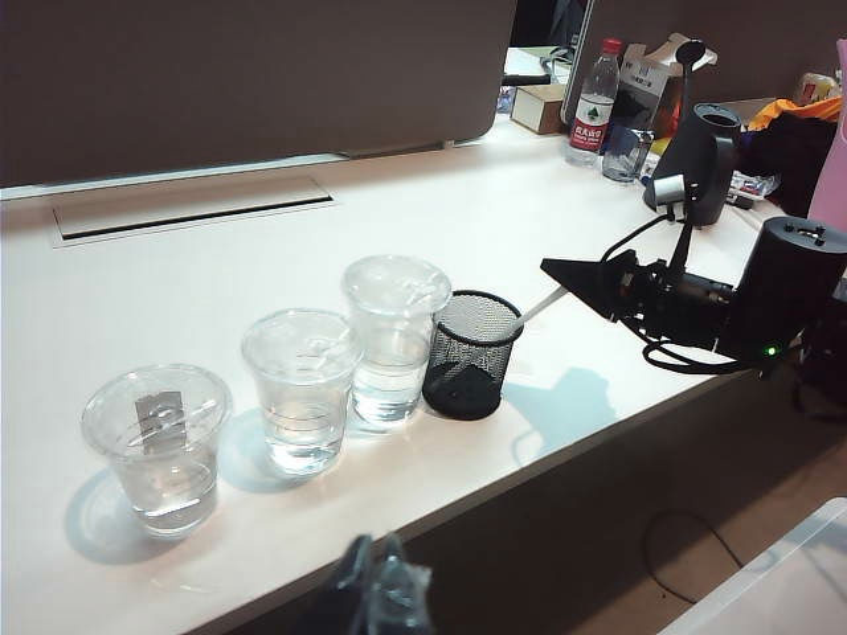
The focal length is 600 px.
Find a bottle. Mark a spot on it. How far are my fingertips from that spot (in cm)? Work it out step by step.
Where the fingertips would meet: at (376, 559), depth ~ 9.5 cm
Bottle: at (598, 93), depth ~ 116.8 cm
Ahead = object depth - fingertip depth = 116.8 - 9.5 = 107.3 cm
Right of the fingertips ~ 32.7 cm
Down from the fingertips ~ -47.5 cm
Straight-line distance = sqrt(ahead**2 + right**2 + down**2) = sqrt(107.3**2 + 32.7**2 + (-47.5)**2) = 121.8 cm
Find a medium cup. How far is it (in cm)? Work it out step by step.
Position in the image: (154, 420)
Edges: (129, 372), (215, 501)
Span in pixels = sqrt((215 - 129)**2 + (501 - 372)**2) = 155 px
True span ~ 12.1 cm
Distance = focal length * true span / span in pixels = 600 * 12.1 / 155 = 46.8 cm
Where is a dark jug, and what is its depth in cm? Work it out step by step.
Position in the image: (702, 152)
Edges: (668, 145), (731, 177)
Span in pixels = sqrt((731 - 668)**2 + (177 - 145)**2) = 71 px
True span ~ 12.0 cm
Distance = focal length * true span / span in pixels = 600 * 12.0 / 71 = 101.4 cm
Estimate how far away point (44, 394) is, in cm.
56.2
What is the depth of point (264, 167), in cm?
102.3
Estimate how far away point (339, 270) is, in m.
0.798
